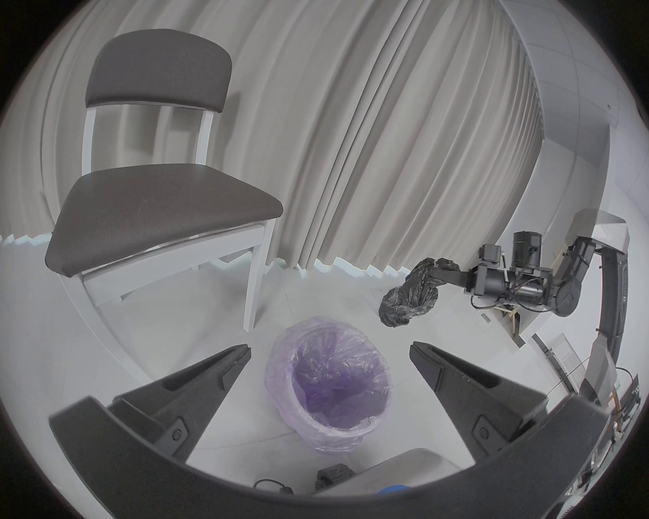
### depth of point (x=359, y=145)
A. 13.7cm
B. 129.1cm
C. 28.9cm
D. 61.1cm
D.

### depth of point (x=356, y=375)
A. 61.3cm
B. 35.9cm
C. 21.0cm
B.

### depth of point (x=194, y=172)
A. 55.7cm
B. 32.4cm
B.

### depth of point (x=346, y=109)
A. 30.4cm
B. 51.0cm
B.

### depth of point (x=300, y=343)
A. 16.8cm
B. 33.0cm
B.

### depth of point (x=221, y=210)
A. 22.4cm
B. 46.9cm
A.

